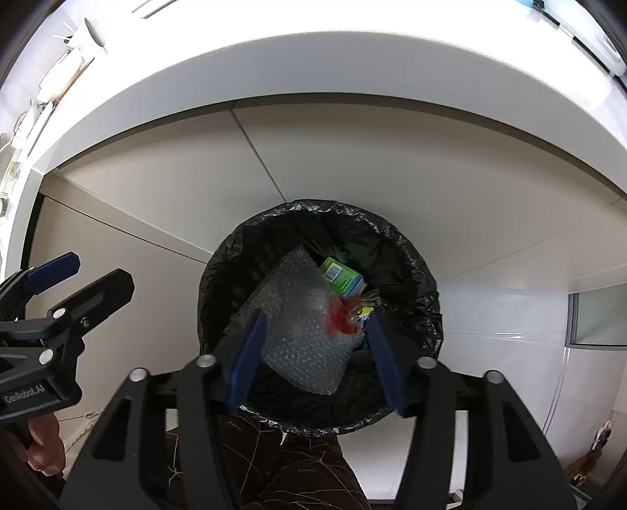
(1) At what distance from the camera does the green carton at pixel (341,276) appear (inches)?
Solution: 16
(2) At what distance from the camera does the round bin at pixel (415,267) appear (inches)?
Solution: 10
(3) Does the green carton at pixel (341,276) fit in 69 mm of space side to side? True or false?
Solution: true
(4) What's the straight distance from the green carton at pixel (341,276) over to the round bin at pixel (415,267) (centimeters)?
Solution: 18
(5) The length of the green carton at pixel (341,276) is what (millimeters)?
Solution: 86
